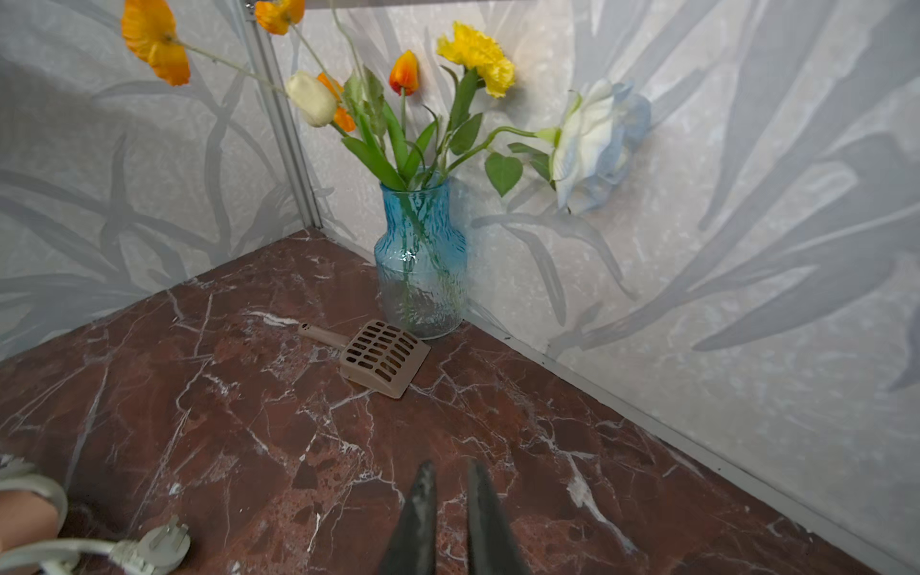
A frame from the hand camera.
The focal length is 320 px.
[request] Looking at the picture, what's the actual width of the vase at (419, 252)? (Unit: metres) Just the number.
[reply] 0.119
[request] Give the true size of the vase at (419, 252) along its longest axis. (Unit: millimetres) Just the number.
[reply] 188
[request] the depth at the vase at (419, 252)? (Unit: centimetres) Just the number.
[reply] 40.6
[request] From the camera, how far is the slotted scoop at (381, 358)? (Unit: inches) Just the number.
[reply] 15.9
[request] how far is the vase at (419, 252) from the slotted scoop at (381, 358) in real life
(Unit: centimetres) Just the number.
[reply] 13.2
